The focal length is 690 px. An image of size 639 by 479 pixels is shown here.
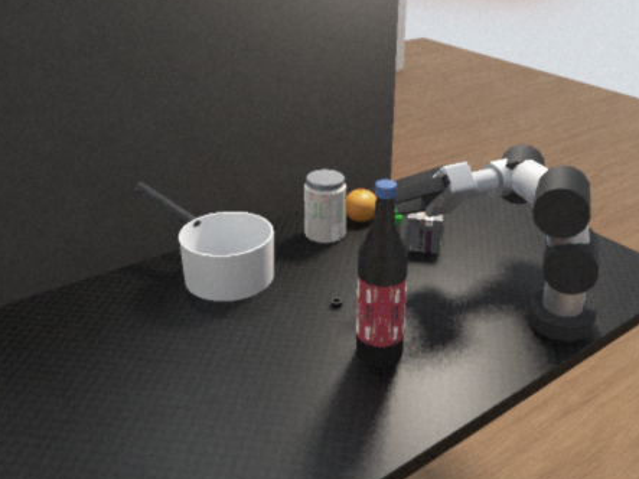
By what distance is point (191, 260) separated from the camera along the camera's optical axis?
48.86 inches

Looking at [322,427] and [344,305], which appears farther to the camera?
[344,305]

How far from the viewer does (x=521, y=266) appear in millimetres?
1351

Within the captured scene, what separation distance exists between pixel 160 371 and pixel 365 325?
1.064ft

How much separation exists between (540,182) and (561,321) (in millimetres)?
237

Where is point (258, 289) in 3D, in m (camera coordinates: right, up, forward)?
(-0.110, -0.091, 1.279)

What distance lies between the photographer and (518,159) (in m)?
1.26

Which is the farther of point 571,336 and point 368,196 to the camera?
point 368,196

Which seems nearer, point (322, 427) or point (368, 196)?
point (322, 427)

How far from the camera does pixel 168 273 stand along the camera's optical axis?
1.34 metres

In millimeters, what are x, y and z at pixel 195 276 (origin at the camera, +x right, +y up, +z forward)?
(-220, -65, 1253)

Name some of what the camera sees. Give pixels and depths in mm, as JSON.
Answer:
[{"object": "pot", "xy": [221, 240], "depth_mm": 1382}, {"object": "jar", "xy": [325, 207], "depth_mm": 1391}, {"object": "bottle", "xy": [381, 284], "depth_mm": 1018}]

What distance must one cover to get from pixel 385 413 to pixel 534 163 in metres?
0.54

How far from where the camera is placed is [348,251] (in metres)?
1.41

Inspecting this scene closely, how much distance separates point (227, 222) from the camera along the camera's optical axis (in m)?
1.37

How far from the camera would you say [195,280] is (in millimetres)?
1259

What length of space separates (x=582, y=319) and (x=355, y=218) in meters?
0.55

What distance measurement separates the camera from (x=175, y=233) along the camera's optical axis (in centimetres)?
167.8
